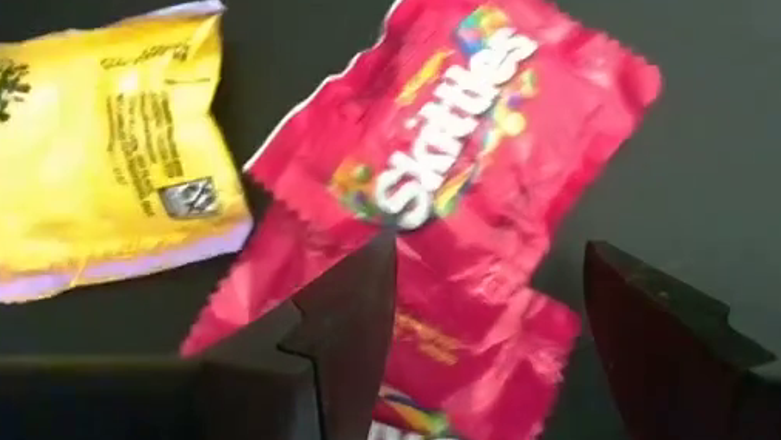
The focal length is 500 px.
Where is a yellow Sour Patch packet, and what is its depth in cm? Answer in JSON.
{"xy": [94, 172], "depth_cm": 12.0}
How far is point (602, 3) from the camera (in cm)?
13.6
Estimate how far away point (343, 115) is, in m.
0.122
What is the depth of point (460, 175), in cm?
11.8
